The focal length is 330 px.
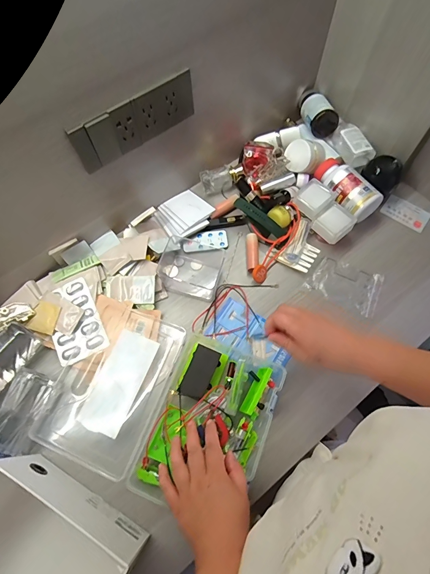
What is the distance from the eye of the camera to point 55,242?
1.859ft

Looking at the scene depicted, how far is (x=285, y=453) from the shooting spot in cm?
50.4

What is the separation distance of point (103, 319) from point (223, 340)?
20.6cm

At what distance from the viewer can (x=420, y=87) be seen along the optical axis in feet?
1.881

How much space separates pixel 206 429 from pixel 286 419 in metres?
0.144

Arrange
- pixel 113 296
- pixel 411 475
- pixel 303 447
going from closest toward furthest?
1. pixel 411 475
2. pixel 303 447
3. pixel 113 296

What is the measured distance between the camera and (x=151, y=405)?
1.623 feet

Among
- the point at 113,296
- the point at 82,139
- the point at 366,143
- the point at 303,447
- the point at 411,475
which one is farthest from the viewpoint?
the point at 366,143

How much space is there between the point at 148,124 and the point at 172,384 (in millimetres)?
396

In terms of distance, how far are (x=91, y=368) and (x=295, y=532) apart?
1.200 feet

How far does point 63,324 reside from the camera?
1.788ft

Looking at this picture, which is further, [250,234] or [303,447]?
[250,234]

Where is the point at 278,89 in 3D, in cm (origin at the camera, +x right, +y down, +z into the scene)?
(13.6, -42.6, 70.9)

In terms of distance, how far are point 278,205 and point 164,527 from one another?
544mm

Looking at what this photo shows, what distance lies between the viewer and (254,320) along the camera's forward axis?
0.564m

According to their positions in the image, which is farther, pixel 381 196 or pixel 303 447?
pixel 381 196

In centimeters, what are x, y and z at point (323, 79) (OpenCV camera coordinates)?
(21.8, -41.6, 65.8)

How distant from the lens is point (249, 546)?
0.326 m

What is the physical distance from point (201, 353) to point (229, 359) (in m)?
0.048

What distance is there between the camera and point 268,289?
0.585 m

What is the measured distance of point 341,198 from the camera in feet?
1.976

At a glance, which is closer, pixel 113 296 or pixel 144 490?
pixel 144 490

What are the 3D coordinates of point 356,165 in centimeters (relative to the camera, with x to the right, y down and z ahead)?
(28.7, -24.7, 66.7)
